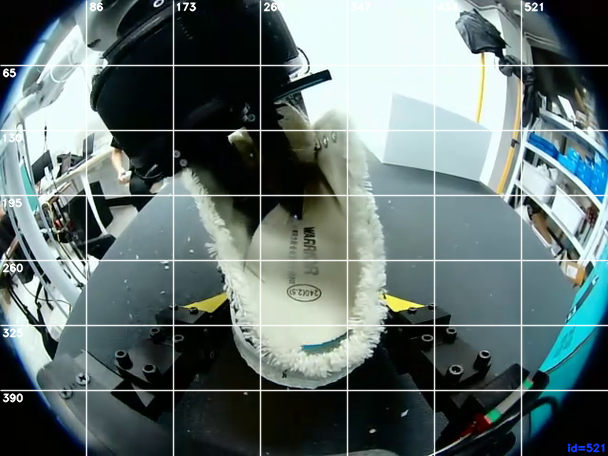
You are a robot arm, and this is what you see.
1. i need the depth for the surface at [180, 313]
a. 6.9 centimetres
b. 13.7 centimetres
a.
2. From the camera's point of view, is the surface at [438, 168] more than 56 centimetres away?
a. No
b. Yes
a.
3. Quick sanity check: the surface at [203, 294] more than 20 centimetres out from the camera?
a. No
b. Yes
a.
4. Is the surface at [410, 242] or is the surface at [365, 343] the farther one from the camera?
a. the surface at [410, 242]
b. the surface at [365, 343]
a.
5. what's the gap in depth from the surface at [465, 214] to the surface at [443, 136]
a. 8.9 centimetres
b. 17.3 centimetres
a.
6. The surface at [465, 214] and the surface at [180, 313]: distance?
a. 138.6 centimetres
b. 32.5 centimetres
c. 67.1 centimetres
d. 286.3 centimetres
b.
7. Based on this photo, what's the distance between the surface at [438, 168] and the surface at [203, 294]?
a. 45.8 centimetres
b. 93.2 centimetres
a.
